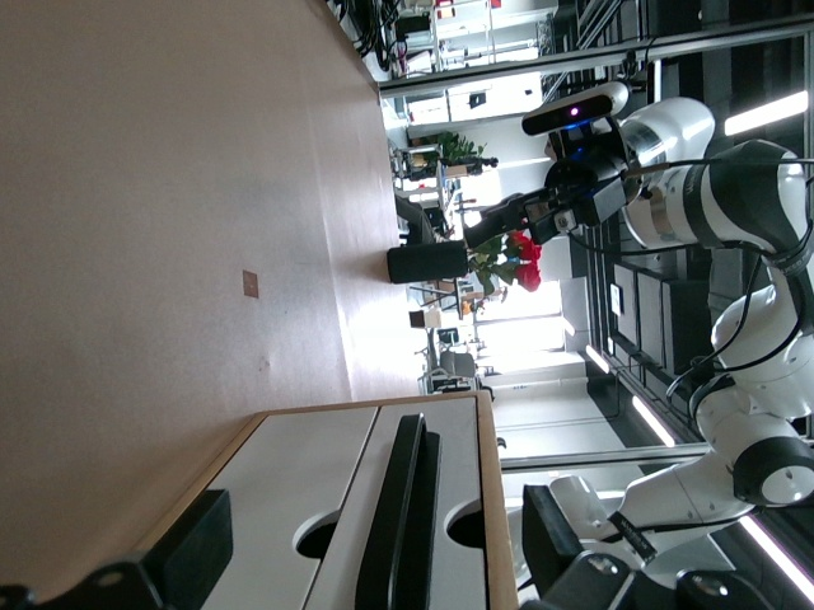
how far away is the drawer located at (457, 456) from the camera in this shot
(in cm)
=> 32.3 centimeters
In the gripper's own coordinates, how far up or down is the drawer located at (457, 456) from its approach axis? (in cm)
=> 4.7 centimeters down
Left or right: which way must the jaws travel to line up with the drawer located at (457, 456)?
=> right
